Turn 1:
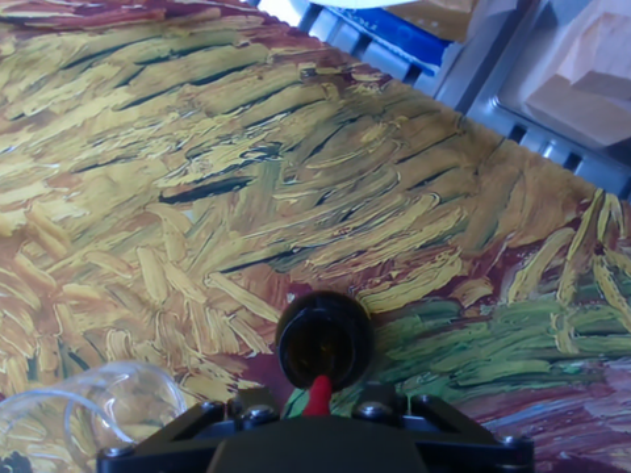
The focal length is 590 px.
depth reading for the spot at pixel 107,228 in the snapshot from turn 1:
15.9 inches.
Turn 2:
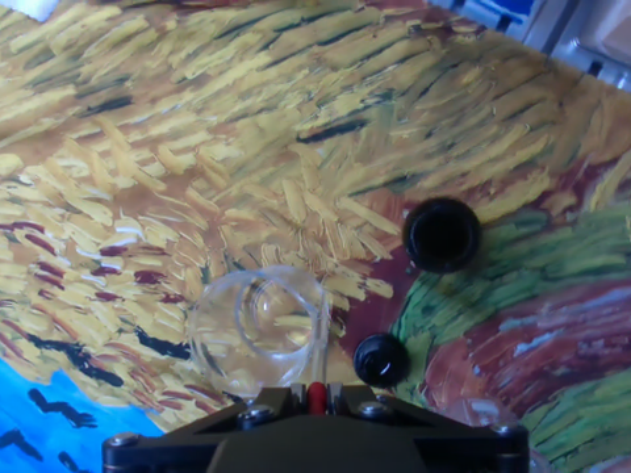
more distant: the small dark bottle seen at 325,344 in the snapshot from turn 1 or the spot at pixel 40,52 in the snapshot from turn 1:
The spot at pixel 40,52 in the snapshot from turn 1.
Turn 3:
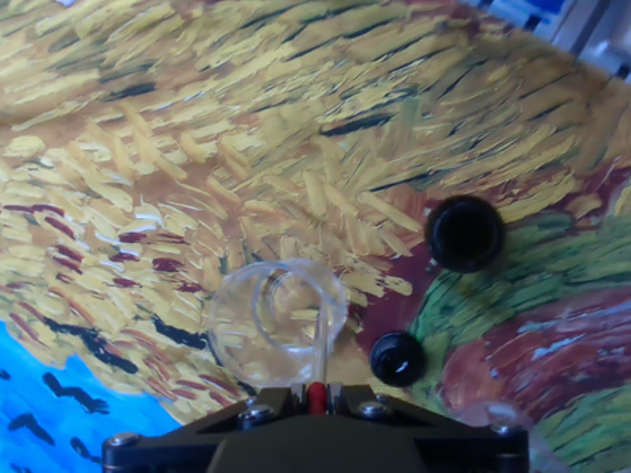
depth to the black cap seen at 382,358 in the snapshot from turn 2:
18.7 inches.
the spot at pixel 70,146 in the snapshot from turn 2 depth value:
20.8 inches.
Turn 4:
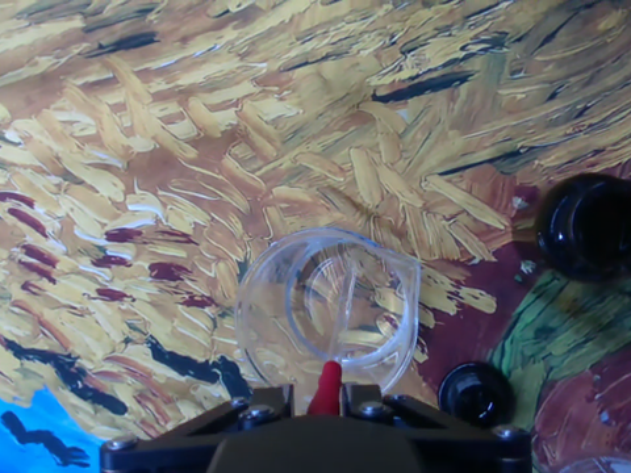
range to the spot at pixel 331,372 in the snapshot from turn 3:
19.5 inches.
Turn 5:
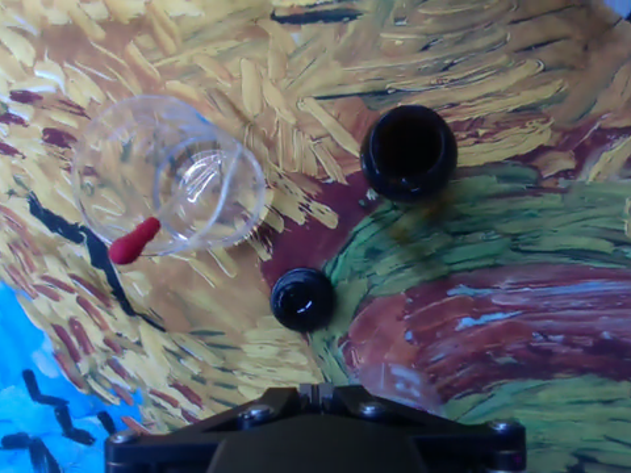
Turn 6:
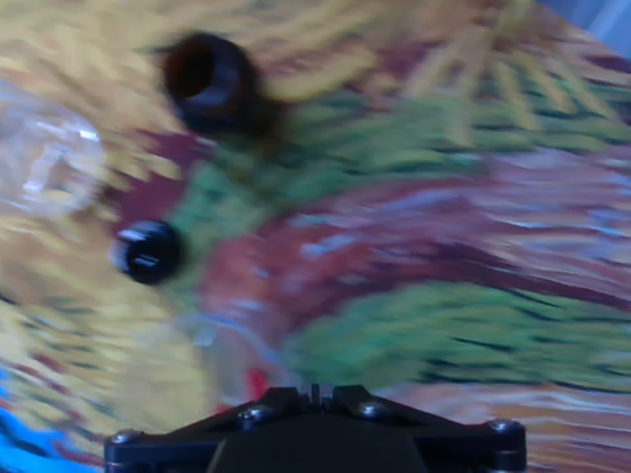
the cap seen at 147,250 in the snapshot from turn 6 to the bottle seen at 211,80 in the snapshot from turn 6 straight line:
5.6 inches.
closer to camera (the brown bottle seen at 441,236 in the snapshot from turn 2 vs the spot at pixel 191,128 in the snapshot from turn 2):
The brown bottle seen at 441,236 in the snapshot from turn 2.
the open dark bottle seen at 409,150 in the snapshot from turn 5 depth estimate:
12.0 inches.
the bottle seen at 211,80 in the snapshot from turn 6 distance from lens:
12.6 inches.
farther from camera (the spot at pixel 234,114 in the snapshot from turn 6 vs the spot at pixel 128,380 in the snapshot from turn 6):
The spot at pixel 128,380 in the snapshot from turn 6.
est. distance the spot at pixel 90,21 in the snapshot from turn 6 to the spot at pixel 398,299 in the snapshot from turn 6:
11.5 inches.
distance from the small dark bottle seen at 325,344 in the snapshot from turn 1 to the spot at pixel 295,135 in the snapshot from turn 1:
6.3 inches.
